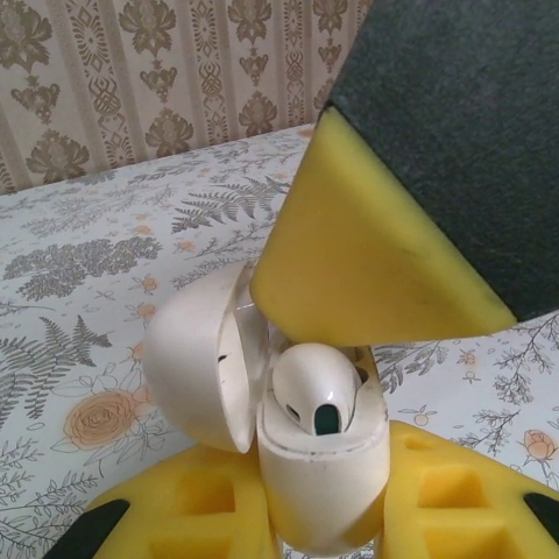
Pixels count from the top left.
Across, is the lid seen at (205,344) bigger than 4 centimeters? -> No.
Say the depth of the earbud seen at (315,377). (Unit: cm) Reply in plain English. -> The earbud seen at (315,377) has a depth from the camera of 6.7 centimeters.
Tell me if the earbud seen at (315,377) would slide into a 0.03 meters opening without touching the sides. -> Yes.
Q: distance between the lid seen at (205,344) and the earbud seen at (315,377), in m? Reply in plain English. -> The real-world distance between the lid seen at (205,344) and the earbud seen at (315,377) is approximately 0.017 meters.
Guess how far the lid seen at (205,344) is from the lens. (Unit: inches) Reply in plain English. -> The lid seen at (205,344) appears at a camera distance of 2.6 inches.
